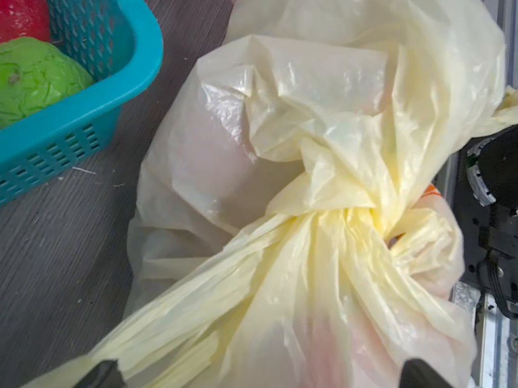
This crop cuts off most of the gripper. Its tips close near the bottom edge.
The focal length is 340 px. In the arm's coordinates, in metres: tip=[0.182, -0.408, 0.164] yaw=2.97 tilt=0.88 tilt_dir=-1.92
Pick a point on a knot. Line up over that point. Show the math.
Knot: at (334, 219)
Spot straight below the gripper: (238, 373)
Error right in the image: about 0.030 m
Error up in the image: about 0.048 m
Image right, in the arm's axes = (cos(yaw), sin(yaw)) = (cos(2.97), sin(2.97)) = (-0.985, 0.171)
Image up, in the arm's axes = (-sin(yaw), cos(yaw)) = (-0.171, -0.985)
Move = error right * image right + error up * image up = 0.030 * (-0.985, 0.171) + 0.048 * (-0.171, -0.985) = (-0.038, -0.042) m
Goal = tip + move = (0.182, -0.408) + (-0.038, -0.042) = (0.144, -0.450) m
Distance to move = sqrt((-0.038)^2 + (-0.042)^2) = 0.057 m
Lined up to begin with (within 0.02 m)? 0.057 >= 0.02, so no
